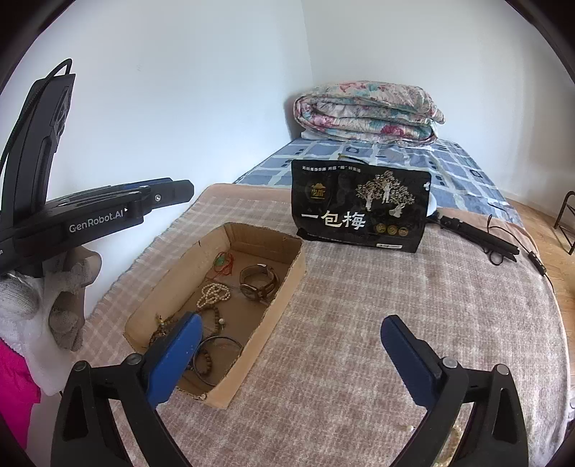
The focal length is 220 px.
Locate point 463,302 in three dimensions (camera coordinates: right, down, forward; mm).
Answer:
(275, 82, 262)

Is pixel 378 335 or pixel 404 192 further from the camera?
pixel 404 192

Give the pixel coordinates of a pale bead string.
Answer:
[214, 295]

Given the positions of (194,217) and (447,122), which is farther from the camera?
(447,122)

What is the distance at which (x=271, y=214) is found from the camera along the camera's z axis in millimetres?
503

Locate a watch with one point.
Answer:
[259, 282]

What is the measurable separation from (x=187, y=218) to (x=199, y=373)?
418 millimetres

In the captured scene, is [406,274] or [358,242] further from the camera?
[358,242]

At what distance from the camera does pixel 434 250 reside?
0.35 meters

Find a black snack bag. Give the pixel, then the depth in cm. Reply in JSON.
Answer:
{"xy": [361, 208], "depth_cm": 35.5}

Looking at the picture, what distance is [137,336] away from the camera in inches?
9.66

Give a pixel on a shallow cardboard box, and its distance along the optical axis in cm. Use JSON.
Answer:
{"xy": [284, 287], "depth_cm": 27.1}

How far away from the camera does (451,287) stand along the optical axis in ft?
0.94

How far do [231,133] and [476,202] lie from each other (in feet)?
2.73

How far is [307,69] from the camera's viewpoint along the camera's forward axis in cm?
108.8

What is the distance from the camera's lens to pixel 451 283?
29.3 cm

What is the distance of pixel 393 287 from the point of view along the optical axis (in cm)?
31.0

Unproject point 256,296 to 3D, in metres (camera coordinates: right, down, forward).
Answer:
(-0.047, 0.067, 0.312)

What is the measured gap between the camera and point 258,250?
1.266 feet

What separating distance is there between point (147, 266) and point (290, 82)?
1.12m

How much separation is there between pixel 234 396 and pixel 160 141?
55.8 centimetres
